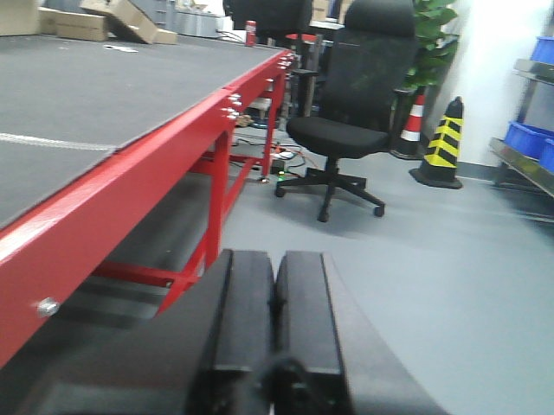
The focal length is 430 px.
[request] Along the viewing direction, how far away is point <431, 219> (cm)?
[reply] 244.4 centimeters
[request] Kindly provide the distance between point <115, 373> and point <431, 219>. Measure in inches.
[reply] 101.0 inches
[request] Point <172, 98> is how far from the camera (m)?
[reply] 0.955 meters
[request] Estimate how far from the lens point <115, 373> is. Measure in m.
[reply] 0.067 meters
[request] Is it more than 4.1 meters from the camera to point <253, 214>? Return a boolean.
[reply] False
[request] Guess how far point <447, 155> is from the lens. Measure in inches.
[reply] 114.7 inches
